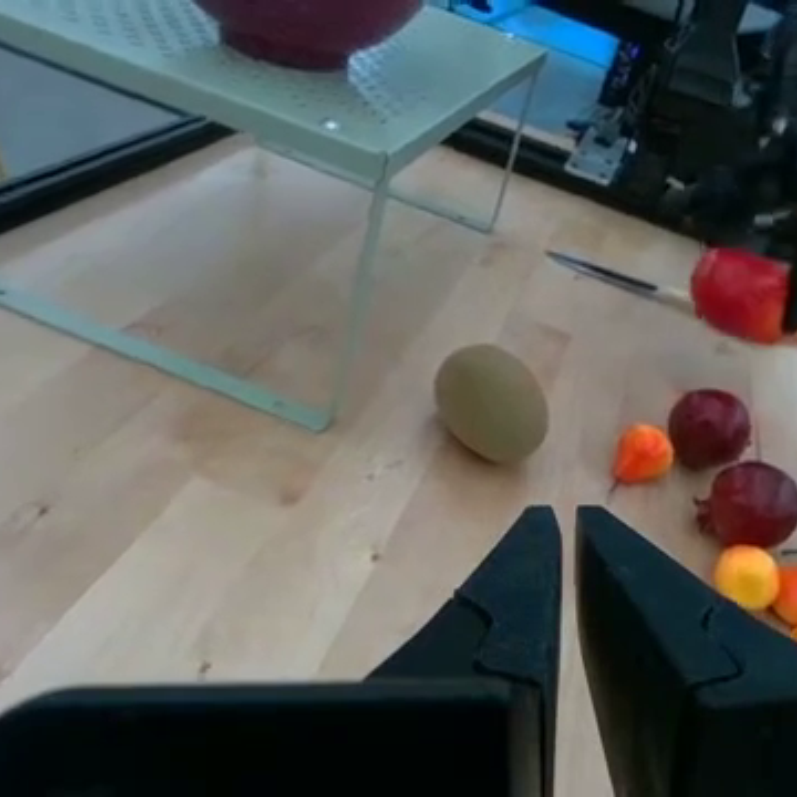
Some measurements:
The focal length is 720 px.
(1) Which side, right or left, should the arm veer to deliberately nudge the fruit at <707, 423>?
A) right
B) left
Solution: A
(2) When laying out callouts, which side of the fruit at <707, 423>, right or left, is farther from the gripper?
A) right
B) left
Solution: A
